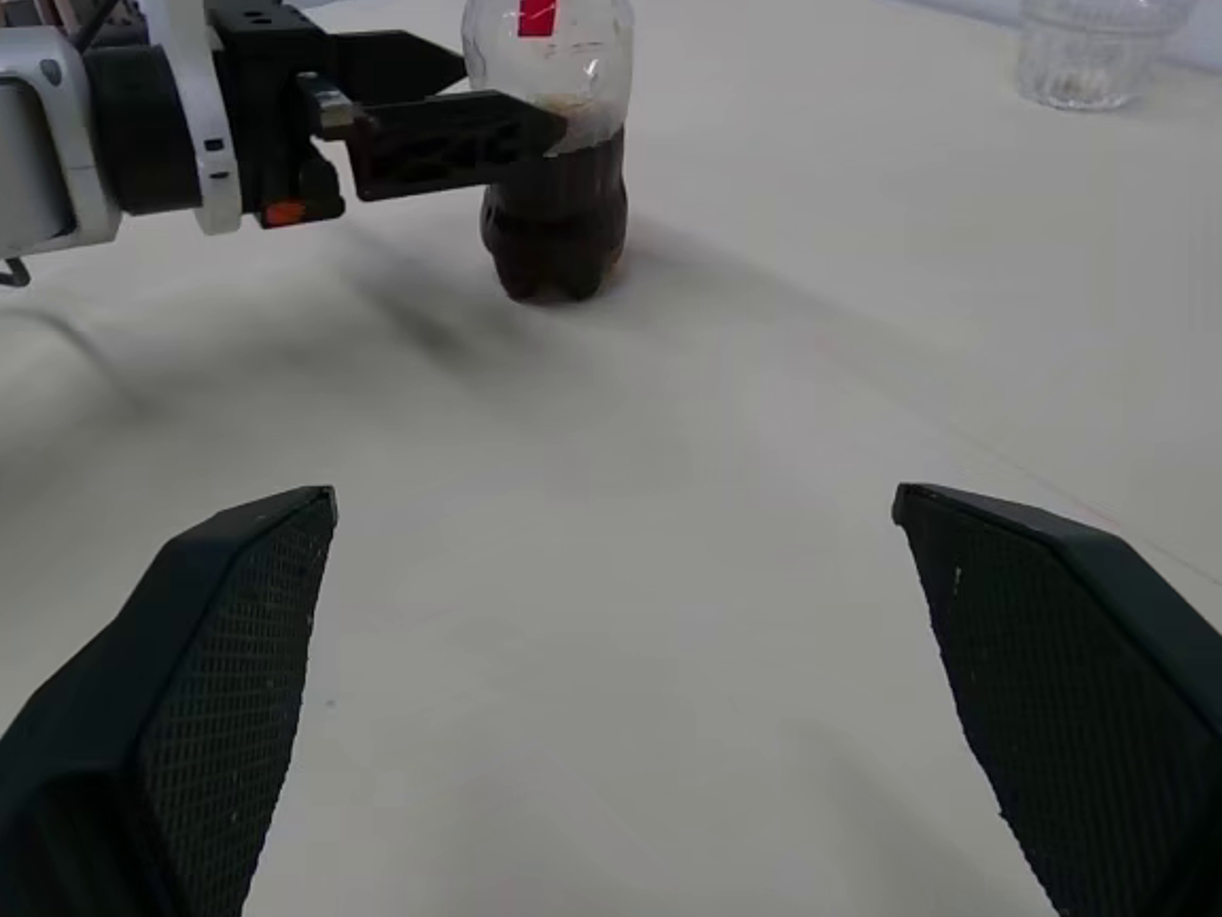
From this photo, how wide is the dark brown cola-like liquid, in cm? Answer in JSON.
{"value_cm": 5.7}
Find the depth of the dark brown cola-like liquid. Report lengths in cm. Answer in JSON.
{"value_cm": 31.1}
